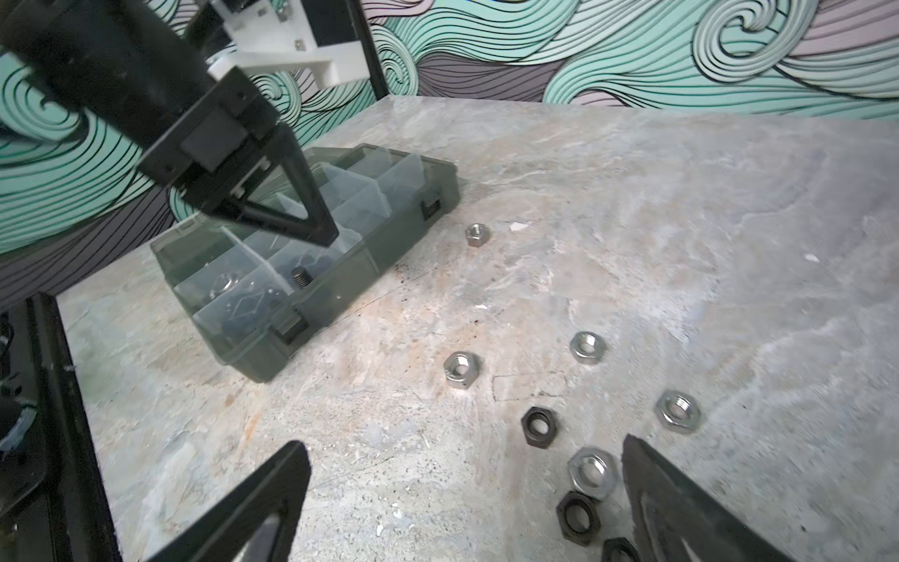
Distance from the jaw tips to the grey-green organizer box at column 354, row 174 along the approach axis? 35.1 centimetres
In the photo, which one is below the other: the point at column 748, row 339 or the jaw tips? The jaw tips
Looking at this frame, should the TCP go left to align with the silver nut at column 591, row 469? No
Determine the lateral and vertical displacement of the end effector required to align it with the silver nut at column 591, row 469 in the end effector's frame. Right 8.0 centimetres, down 9.8 centimetres
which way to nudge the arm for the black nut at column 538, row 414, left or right Right
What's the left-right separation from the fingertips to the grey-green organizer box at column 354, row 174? Left 13.2 centimetres
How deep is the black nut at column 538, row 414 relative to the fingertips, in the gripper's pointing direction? 8.8 centimetres
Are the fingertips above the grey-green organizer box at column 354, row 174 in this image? No
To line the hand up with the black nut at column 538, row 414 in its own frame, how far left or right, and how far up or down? Right 5.3 centimetres, down 8.6 centimetres
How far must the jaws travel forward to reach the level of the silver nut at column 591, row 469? 6.0 centimetres
